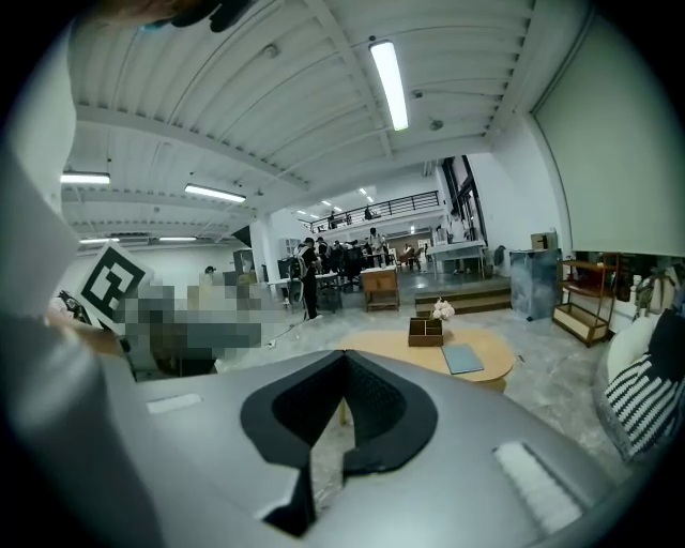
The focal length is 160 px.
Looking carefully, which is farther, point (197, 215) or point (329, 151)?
point (197, 215)

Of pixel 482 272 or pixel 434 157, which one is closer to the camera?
pixel 434 157

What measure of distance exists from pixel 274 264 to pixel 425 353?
4.01 metres

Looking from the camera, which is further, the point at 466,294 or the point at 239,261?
the point at 239,261

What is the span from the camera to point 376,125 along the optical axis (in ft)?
5.26

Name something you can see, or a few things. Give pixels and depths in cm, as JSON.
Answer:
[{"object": "small dark box", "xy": [426, 333], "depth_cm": 81.0}]

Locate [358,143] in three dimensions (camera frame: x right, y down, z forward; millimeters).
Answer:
(216, -2012, 2131)

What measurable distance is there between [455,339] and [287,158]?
121.26 inches

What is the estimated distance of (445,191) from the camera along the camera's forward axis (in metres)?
4.88

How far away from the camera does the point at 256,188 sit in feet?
9.65

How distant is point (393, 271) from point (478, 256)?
6.486ft

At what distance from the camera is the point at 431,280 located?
303.7cm

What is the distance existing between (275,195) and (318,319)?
2971 millimetres

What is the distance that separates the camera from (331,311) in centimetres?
319.5

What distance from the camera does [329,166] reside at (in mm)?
2686

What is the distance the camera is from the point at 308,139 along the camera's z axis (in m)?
1.89

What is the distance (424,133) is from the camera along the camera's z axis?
1872 millimetres

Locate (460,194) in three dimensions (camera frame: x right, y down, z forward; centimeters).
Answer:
(360.6, -242.7, 408.0)
